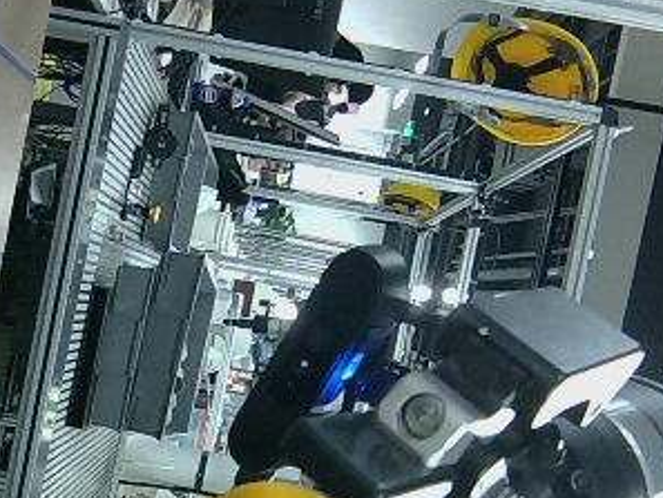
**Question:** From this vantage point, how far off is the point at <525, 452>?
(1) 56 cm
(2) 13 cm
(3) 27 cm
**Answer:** (3) 27 cm

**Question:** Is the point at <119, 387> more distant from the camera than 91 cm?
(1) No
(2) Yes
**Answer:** (2) Yes

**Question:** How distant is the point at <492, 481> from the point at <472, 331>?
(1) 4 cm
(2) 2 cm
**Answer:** (1) 4 cm

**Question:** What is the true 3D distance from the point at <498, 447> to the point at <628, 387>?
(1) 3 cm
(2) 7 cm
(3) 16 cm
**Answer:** (3) 16 cm

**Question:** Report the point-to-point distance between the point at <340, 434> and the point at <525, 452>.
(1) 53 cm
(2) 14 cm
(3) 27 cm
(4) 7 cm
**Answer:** (4) 7 cm

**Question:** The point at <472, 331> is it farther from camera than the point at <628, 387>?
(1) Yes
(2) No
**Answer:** (2) No

